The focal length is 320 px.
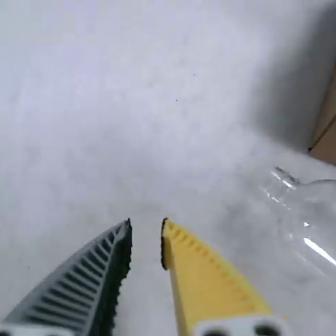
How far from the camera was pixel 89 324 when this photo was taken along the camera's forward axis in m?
0.078

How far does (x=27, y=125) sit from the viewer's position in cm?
19.9

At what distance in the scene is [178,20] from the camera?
237 mm

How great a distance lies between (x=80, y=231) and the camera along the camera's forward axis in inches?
6.67

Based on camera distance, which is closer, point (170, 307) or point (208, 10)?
point (170, 307)

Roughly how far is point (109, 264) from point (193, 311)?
0.031m

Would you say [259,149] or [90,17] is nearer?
[259,149]

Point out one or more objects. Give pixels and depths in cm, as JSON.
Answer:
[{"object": "uncapped bottle", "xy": [329, 223], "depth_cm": 17.2}]

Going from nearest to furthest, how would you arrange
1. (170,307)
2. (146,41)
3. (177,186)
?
(170,307) < (177,186) < (146,41)

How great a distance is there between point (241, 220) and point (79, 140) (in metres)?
0.107

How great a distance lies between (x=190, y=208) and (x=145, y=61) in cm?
11.1

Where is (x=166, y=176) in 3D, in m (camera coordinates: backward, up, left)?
(-0.184, -0.005, 0.001)

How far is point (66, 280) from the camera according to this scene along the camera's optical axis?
9.1cm

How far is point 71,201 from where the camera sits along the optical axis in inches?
6.96

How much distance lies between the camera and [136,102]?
0.206 metres

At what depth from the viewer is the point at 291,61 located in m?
0.219

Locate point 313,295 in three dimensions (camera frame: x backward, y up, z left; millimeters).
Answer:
(-157, -62, -70)

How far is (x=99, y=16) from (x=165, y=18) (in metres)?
0.051
